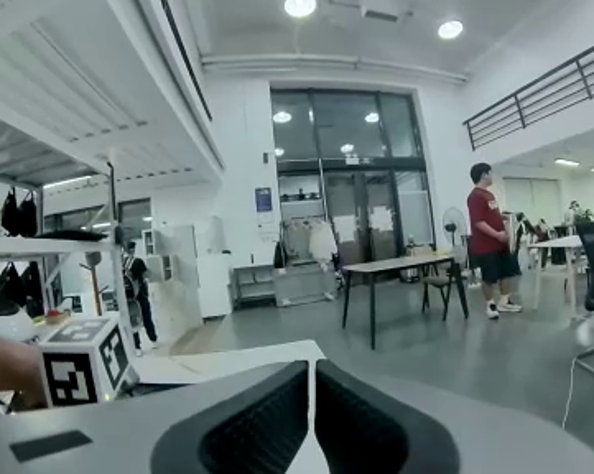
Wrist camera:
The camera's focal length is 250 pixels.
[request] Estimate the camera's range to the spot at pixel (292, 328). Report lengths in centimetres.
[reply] 302.2
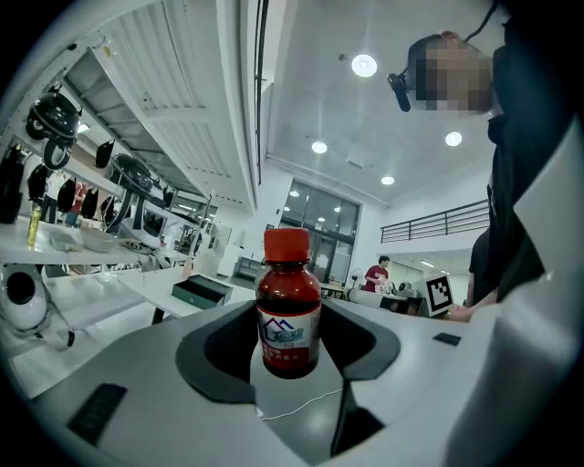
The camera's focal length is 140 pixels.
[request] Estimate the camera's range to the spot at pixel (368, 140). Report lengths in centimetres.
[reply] 352.5
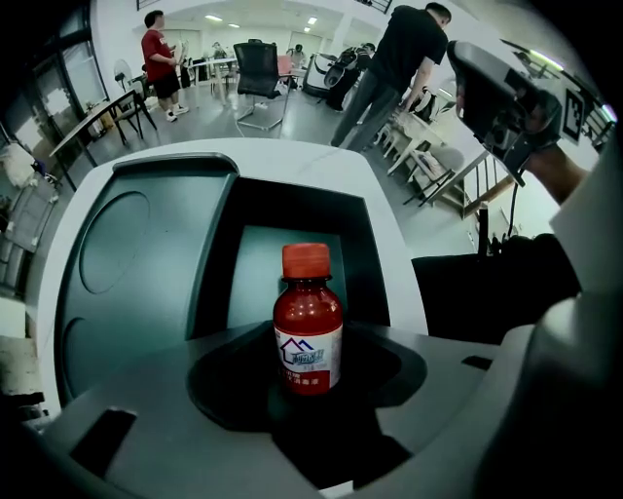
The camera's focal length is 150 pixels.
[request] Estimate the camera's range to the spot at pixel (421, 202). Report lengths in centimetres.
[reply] 160.7
